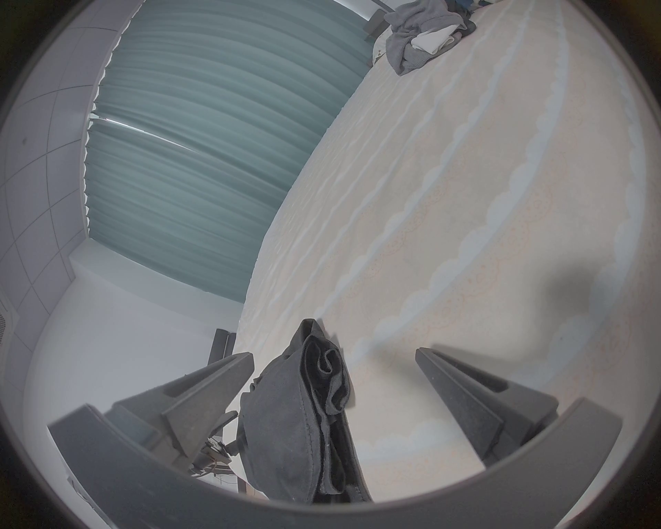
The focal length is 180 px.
1. I'm checking: the surface at (454, 213) further than 260 millimetres from the camera? (Y/N)
N
2. Need depth of the surface at (385, 234) from the camera. No need to be exact.
167 millimetres
3. i need the depth for the surface at (399, 194)
No need to be exact.
170 millimetres
4. Order the surface at (201, 351) and the surface at (390, 377) by distance to the camera: which is closest?
the surface at (390, 377)
5. Let me know the depth of the surface at (221, 309). No need to be exact.
2088 millimetres
6. The surface at (244, 290) is how far from the camera? No need to be exact.
2208 millimetres
7. Please give distance of the surface at (454, 213) from the surface at (244, 290). No need to be exact.
2456 millimetres
